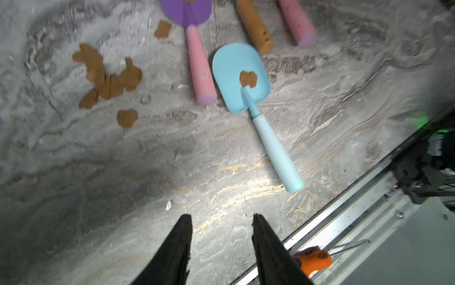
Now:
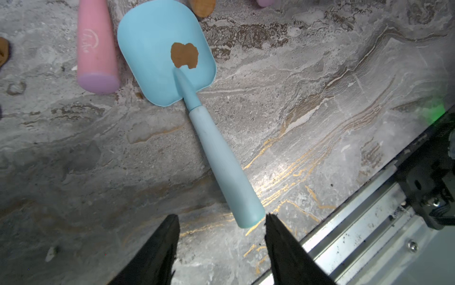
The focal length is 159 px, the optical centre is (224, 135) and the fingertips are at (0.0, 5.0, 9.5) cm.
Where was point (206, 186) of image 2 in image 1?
[261, 167]
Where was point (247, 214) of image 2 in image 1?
[293, 184]
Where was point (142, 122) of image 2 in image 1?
[221, 123]
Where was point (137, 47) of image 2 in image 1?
[221, 74]
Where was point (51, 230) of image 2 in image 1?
[168, 191]
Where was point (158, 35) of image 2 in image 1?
[233, 66]
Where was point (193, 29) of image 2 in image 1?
[256, 62]
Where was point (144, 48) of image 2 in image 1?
[225, 74]
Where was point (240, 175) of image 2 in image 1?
[288, 159]
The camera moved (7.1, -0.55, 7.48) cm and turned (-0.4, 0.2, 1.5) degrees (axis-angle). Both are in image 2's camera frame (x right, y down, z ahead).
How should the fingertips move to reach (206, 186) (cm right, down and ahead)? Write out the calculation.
Match in image 1: (261, 167)
Lens distortion: small
Corrected for the turn = (261, 167) rotated by (0.4, -0.2, -1.5) degrees = (261, 165)
Shift in x = 261 - 206 = 55 px
Pixels from centre = 261 - 224 = 37 px
Depth = (focal length * move right - pixels from centre * move ahead) / shift = (159 * 7.1 - 37 * 7.48) / 55 = (1128.9 - 276.76) / 55 = 852.14 / 55 = 15.5 cm
Right of the camera ~ -1.8 cm
Down from the camera ~ 4.7 cm
From the fingertips = (right, down, depth) - fingertips = (-1.8, 4.7, 15.5) - (0.0, 5.0, 9.5) = (-1.8, -0.3, 6.0) cm
Would closing now pinch that exact spot? no
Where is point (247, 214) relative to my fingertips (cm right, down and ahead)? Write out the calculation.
Match in image 1: (293, 184)
Lens distortion: small
Corrected for the turn = (293, 184) rotated by (0.4, -0.2, -1.5) degrees = (293, 181)
Shift in x = 293 - 247 = 46 px
Pixels from centre = 293 - 224 = 69 px
Depth = (focal length * move right - pixels from centre * move ahead) / shift = (159 * 7.1 - 69 * 7.48) / 46 = (1128.9 - 516.12) / 46 = 612.78 / 46 = 13.3 cm
Right of the camera ~ 2.0 cm
Down from the camera ~ 6.2 cm
From the fingertips = (right, down, depth) - fingertips = (2.0, 6.2, 13.3) - (0.0, 5.0, 9.5) = (2.0, 1.2, 3.8) cm
Would closing now pinch that exact spot? no
